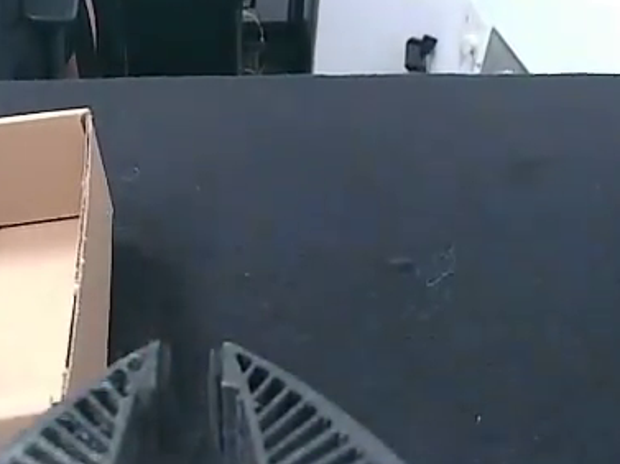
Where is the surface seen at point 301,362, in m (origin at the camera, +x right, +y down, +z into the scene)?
(-0.003, 0.048, 0.273)

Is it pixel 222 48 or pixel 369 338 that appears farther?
pixel 222 48

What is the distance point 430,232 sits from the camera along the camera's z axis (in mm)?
327

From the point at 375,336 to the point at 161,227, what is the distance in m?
0.11

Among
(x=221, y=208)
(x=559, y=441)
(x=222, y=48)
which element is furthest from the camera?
(x=222, y=48)

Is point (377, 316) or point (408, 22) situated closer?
point (377, 316)

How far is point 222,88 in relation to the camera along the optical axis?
427 millimetres

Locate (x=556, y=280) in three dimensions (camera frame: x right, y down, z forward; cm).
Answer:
(9.7, 1.9, 30.7)

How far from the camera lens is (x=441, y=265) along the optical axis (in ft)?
1.02

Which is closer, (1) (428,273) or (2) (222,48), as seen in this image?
(1) (428,273)

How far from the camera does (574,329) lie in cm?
28.6

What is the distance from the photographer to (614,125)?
1.308 ft

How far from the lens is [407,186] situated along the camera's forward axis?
0.35 m

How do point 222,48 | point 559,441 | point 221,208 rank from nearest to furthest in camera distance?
1. point 559,441
2. point 221,208
3. point 222,48

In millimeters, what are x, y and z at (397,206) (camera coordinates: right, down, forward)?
(39, -11, 342)

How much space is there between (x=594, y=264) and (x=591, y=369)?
0.06m

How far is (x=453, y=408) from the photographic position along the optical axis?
0.843 feet

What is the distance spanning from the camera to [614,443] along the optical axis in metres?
0.25

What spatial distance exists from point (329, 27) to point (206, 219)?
4.753 ft

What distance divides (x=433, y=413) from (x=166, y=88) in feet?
0.84

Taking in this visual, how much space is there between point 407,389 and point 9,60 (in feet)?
2.25

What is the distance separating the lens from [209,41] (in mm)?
1661

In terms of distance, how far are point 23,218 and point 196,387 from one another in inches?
5.01
